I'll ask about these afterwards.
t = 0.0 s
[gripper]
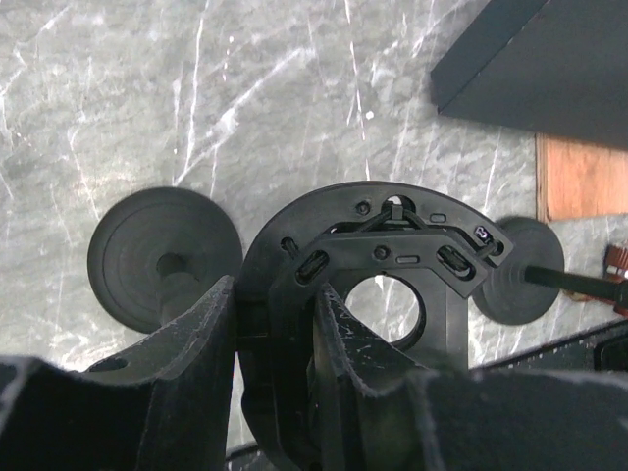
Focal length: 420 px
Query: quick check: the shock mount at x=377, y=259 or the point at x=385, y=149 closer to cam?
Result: the shock mount at x=377, y=259
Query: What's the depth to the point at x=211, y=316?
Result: about 10.5 cm
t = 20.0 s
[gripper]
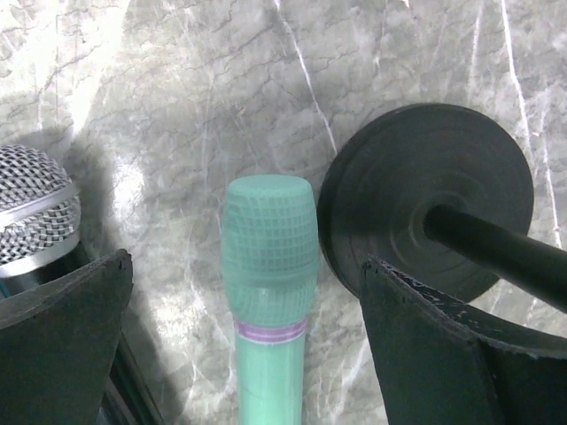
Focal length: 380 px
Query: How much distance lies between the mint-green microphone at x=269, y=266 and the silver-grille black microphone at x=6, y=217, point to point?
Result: about 10.2 cm
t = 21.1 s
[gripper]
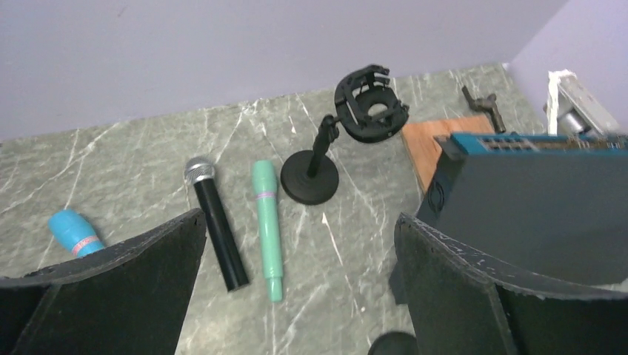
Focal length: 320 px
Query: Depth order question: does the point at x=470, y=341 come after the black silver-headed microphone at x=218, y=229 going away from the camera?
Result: no
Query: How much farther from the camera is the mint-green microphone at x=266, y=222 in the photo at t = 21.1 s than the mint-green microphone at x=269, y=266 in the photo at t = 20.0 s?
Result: 36.7 cm
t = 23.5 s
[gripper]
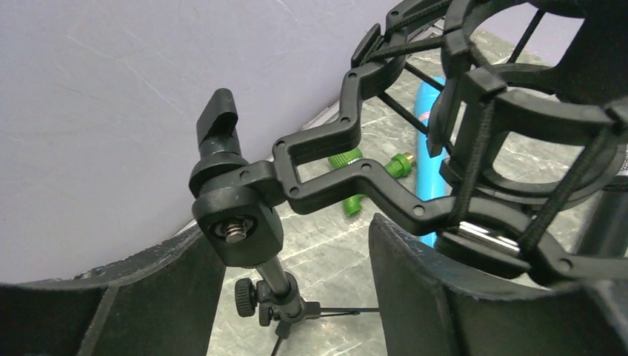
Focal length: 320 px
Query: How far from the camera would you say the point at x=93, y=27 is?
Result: about 19.8 cm
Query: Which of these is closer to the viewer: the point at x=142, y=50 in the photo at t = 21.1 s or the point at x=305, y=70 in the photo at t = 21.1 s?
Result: the point at x=142, y=50 in the photo at t = 21.1 s
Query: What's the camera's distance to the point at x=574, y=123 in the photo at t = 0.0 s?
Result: about 38.4 cm
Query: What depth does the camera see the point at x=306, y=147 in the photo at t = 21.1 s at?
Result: about 63.5 cm
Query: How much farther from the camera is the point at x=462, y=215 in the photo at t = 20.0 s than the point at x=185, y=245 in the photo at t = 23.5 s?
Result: 6.9 cm
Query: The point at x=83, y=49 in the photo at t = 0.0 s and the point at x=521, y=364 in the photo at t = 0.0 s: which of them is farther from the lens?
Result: the point at x=521, y=364 in the photo at t = 0.0 s
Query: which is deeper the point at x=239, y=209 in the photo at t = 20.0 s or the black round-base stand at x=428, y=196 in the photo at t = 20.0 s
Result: the black round-base stand at x=428, y=196 in the photo at t = 20.0 s
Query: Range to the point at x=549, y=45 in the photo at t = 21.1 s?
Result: about 75.1 cm
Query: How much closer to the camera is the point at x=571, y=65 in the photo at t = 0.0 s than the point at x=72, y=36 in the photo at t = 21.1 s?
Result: 12.7 cm
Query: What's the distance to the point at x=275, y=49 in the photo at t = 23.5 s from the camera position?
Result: about 33.1 cm
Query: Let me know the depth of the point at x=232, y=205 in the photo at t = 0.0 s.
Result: about 32.9 cm
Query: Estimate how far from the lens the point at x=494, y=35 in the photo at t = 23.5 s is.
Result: about 52.3 cm
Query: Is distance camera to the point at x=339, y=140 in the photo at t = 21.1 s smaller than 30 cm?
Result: no
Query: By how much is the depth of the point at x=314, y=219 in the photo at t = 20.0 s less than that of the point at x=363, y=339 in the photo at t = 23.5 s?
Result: 13.8 cm
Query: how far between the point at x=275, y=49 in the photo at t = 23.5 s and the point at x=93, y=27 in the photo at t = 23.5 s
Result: about 17.0 cm
